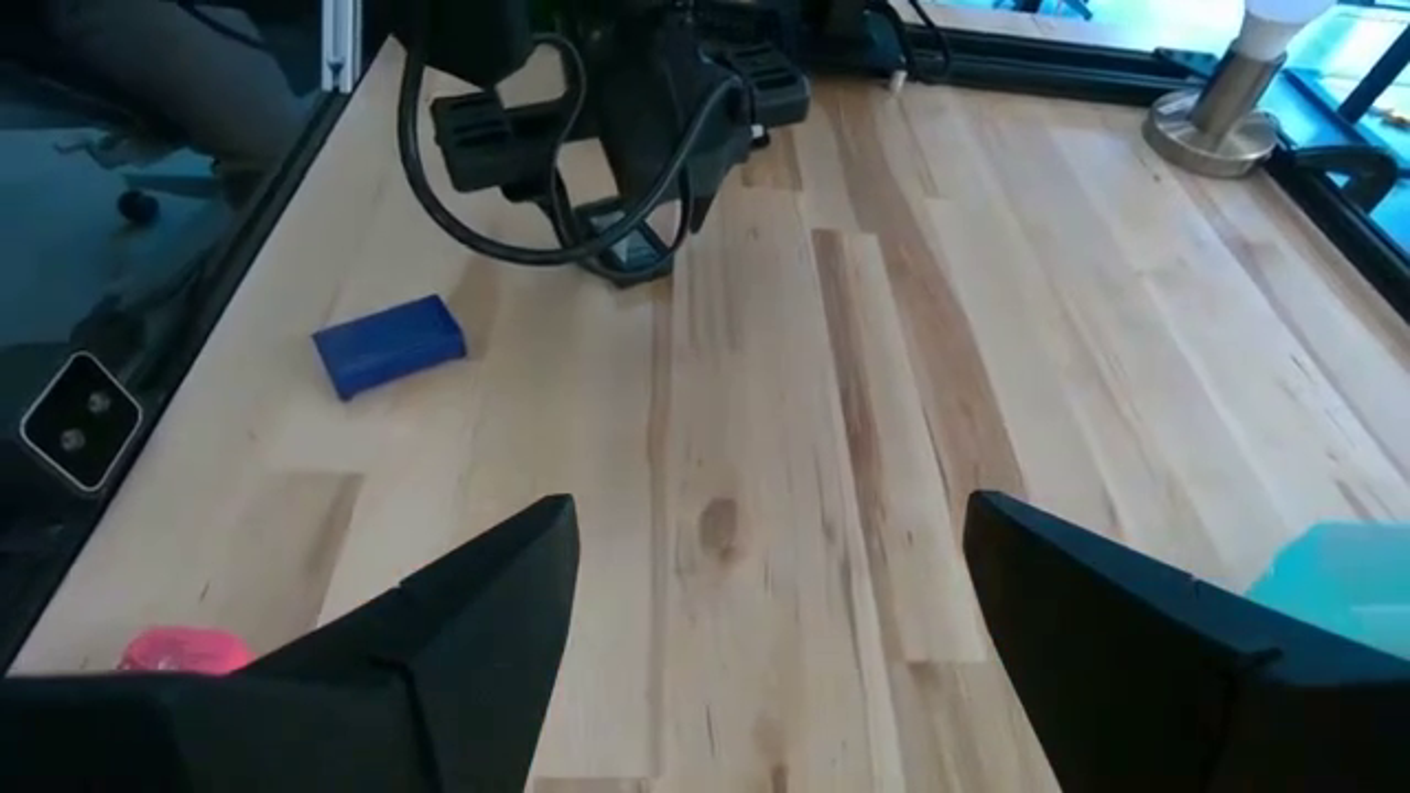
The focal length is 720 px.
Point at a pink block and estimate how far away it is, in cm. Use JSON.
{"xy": [203, 650], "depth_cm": 22.0}
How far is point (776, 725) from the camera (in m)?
0.265
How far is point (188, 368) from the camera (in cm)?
33.5
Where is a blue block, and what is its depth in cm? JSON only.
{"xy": [404, 340], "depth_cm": 34.1}
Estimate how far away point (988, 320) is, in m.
0.427
